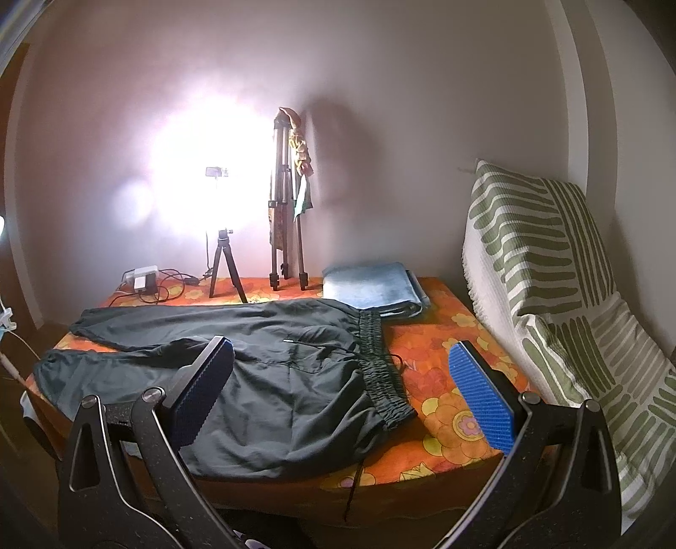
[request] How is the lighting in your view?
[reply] Strong glare near the wall, dimmer edges
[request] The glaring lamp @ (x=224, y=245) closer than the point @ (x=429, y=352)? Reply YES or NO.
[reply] NO
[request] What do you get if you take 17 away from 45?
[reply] Taking 17 away from 45 leaves 28.
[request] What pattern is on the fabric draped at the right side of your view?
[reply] Green stripes on white
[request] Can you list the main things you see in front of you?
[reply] Pants, folded denim, two tripods, a table, a draped chair or cushion
